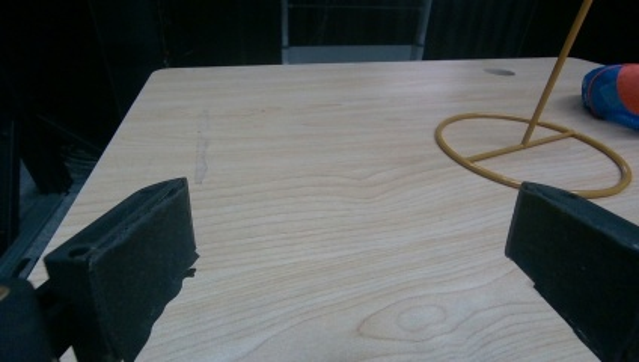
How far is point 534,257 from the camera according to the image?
84 millimetres

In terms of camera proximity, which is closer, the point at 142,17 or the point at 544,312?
the point at 544,312

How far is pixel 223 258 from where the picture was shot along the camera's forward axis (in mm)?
182

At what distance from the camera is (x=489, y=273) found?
7.01 inches

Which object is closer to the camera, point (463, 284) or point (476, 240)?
point (463, 284)

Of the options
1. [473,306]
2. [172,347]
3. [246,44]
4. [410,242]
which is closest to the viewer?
[172,347]

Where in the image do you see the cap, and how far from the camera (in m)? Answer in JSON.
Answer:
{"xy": [614, 91], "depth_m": 0.353}

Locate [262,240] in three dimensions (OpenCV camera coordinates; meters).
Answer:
(-0.034, 0.035, 0.195)

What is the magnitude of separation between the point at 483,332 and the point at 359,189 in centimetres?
12.3

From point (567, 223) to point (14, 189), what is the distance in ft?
4.459

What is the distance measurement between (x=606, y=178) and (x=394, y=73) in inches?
13.05

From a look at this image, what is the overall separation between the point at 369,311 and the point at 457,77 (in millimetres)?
463

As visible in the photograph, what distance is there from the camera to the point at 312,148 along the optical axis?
29.5 cm

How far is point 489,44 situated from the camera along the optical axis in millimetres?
2279

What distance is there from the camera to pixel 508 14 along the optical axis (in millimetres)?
2133

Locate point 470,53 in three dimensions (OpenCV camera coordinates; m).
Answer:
(1.083, -0.915, 2.328)

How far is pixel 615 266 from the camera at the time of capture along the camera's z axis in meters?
0.063

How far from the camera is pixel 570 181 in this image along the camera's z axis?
259 mm
